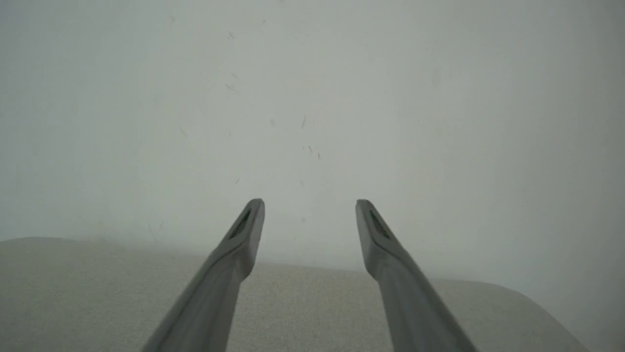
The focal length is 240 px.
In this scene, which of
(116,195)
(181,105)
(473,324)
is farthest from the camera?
(116,195)

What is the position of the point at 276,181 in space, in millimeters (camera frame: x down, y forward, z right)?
(15, 506, -73)

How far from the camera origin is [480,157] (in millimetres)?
445

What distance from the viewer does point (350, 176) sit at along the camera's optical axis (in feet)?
1.590

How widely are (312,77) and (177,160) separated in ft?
1.105

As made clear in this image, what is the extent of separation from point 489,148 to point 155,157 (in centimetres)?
67.7

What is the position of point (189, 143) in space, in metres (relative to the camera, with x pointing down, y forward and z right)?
(-0.066, 0.500, -0.254)

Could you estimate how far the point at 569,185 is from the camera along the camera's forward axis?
0.443m

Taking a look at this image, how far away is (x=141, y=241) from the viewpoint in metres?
0.613

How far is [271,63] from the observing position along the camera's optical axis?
43.4 centimetres

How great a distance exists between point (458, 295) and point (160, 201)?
0.635 meters

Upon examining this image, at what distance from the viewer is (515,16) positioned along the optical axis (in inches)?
14.77

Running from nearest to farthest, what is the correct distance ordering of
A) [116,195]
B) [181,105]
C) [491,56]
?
[491,56]
[181,105]
[116,195]

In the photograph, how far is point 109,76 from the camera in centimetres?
47.5

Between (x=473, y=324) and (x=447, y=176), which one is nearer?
(x=473, y=324)

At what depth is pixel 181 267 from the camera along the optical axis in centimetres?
40.2

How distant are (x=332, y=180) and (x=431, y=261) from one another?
11.29 inches

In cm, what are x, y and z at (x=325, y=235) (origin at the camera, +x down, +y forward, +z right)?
(13.5, 53.5, 3.3)

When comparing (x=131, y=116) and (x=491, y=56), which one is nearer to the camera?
(x=491, y=56)

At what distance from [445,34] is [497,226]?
0.385 meters

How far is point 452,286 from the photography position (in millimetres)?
418

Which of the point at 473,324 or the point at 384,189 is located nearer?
the point at 473,324

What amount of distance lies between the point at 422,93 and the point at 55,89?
0.761 metres
